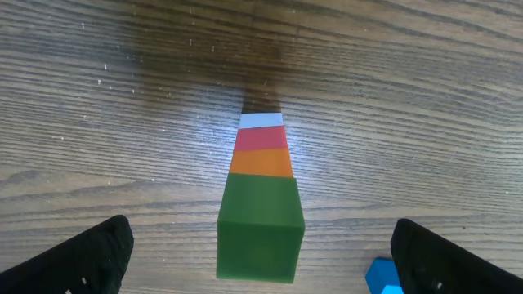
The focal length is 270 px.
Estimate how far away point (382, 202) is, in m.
0.203
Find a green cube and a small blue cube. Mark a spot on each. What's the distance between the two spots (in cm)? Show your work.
Green cube: pixel (260, 217), depth ≈ 8.2 cm
Small blue cube: pixel (382, 278), depth ≈ 21.5 cm
Difference in the image plane ≈ 12.9 cm
Depth difference = 21.5 - 8.2 = 13.3 cm
Straight-line distance = √(difference in the image plane² + depth difference²) = √(12.9² + 13.3²) = 18.5 cm
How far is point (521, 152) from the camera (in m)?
0.184
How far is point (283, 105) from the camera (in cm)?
16.9
